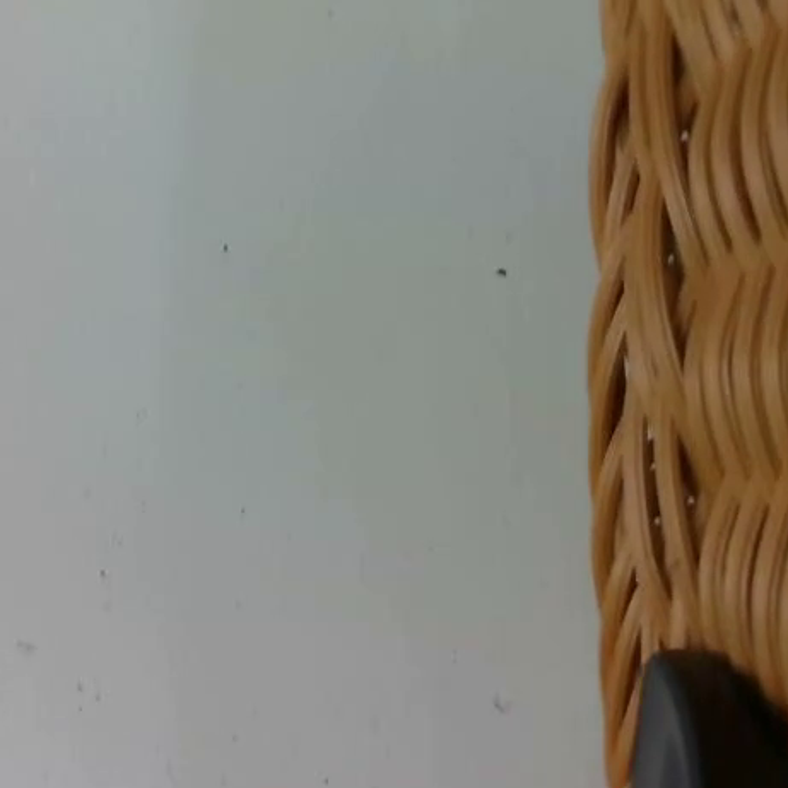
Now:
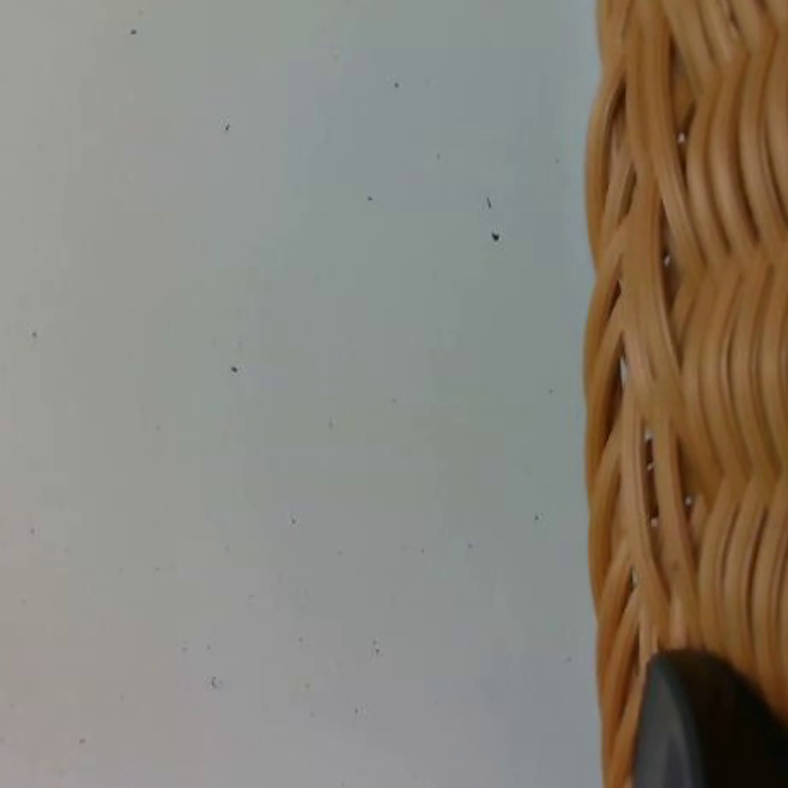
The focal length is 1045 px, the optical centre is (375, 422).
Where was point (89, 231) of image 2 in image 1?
[294, 90]
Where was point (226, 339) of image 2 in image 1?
[492, 226]
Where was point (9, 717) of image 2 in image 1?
[233, 755]
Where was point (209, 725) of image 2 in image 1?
[500, 766]
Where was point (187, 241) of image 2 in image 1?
[429, 90]
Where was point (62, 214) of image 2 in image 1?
[256, 69]
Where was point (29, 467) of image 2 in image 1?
[237, 422]
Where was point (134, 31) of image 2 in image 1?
out of view
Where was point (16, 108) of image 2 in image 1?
out of view
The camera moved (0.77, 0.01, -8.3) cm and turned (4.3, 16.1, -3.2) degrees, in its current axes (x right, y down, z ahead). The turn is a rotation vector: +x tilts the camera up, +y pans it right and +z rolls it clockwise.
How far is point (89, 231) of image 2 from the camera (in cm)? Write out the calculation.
In image 1: (294, 90)
Lens distortion: small
Corrected for the turn = (294, 90) rotated by (-4.3, -16.1, 3.2) degrees = (7, 145)
Parallax in y = 145 - 231 = -86 px
Pixels from centre = 145 - 422 = -277 px
Depth = (focal length × move down - pixels from centre × move ahead) / parallax = (1045 × 0.01 - (-277) × (-8.3)) / (-86) = (10.45 - 2299.1) / (-86) = -2288.65 / (-86) = 26.6 cm
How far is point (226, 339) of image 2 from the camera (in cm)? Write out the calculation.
In image 1: (492, 226)
Lens distortion: small
Corrected for the turn = (492, 226) rotated by (-4.3, -16.1, 3.2) degrees = (205, 304)
Parallax in y = 304 - 339 = -35 px
Pixels from centre = 304 - 422 = -118 px
Depth = (focal length × move down - pixels from centre × move ahead) / parallax = (1045 × 0.01 - (-118) × (-8.3)) / (-35) = (10.45 - 979.4) / (-35) = -968.95 / (-35) = 27.7 cm
